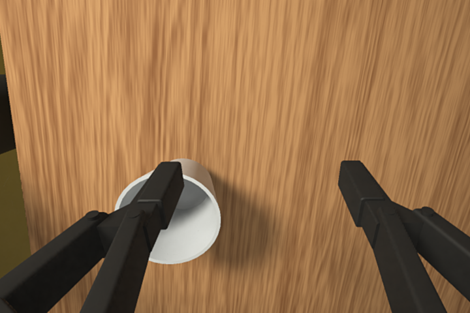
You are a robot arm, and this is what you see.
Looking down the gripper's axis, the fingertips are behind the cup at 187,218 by 0.119 meters.
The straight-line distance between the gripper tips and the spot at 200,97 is 0.174 meters.
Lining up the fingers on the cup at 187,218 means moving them 0.080 meters left and 0.126 meters down.
